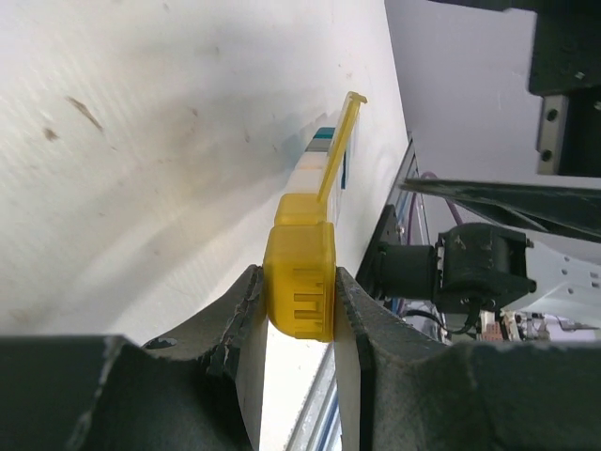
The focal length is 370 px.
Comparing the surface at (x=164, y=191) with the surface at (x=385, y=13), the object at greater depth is the surface at (x=385, y=13).
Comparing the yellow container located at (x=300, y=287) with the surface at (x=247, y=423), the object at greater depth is the yellow container located at (x=300, y=287).
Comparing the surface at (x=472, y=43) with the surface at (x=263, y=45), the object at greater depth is the surface at (x=472, y=43).
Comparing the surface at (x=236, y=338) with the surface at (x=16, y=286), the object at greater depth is the surface at (x=16, y=286).
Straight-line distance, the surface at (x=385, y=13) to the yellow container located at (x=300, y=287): 20 inches.
